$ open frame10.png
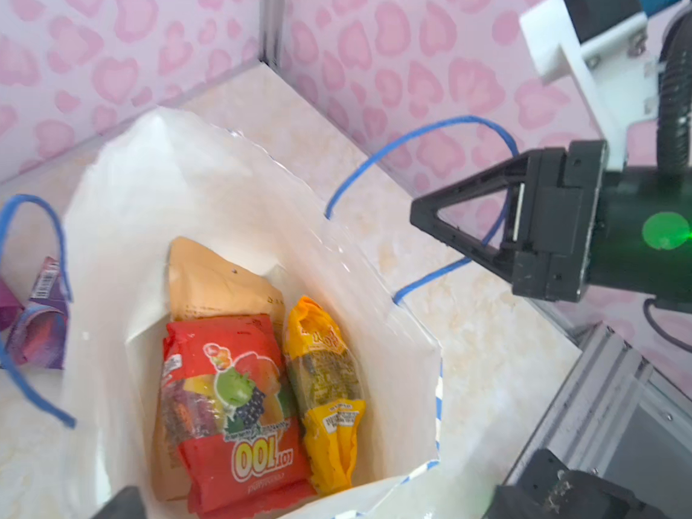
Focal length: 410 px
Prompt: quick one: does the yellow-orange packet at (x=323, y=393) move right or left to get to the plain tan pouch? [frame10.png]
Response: left

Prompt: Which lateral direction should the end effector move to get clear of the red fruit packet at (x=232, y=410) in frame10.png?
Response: right

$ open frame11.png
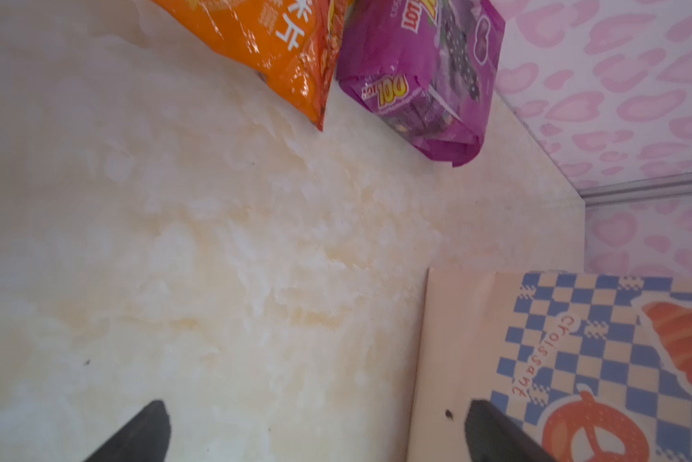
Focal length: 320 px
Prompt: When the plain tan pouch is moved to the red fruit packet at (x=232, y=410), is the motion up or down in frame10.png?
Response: down

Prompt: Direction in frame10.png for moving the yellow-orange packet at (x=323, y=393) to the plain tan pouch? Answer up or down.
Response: up

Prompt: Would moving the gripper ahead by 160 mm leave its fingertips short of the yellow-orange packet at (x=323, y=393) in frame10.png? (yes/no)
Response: Yes

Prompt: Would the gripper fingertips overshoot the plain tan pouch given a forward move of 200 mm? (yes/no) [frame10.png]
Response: No

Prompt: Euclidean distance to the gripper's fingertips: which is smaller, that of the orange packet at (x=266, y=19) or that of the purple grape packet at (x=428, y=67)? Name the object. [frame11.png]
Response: orange packet

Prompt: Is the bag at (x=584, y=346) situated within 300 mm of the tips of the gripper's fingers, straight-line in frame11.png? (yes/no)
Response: Yes

